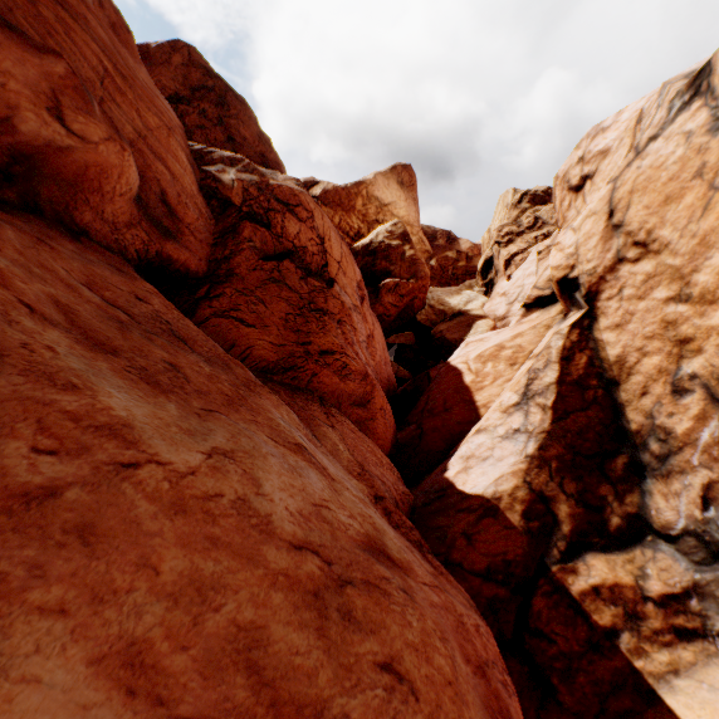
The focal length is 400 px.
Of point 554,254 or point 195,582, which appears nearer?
point 195,582

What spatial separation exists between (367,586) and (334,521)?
122 centimetres

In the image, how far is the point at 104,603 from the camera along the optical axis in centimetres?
347

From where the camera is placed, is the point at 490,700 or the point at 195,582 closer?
the point at 195,582

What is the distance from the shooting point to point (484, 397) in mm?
18125

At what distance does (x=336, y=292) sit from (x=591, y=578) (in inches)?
604

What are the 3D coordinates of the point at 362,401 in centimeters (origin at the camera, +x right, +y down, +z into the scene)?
(8, 162, 1544)

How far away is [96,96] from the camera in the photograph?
13.1m

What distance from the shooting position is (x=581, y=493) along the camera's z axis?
12.3 m

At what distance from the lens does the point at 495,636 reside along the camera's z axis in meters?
10.1

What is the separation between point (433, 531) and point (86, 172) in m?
13.6

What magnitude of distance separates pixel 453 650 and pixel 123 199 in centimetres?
1365

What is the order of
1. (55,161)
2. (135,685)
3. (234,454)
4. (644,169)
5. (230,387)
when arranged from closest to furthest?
(135,685) → (234,454) → (230,387) → (55,161) → (644,169)

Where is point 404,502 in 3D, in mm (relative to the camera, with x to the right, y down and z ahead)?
(1317, 4318, 12227)

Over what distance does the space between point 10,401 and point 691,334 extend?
1423 cm

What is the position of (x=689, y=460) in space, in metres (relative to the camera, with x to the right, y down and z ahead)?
(8.64, 2.66, 10.95)

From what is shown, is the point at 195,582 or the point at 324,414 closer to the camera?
the point at 195,582

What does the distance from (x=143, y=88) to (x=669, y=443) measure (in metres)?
22.6

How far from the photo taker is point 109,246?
1129cm

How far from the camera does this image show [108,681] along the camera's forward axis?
3.20 m

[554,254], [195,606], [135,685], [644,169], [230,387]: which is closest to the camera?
[135,685]

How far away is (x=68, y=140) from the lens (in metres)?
9.87

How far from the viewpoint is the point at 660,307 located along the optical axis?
38.8 feet
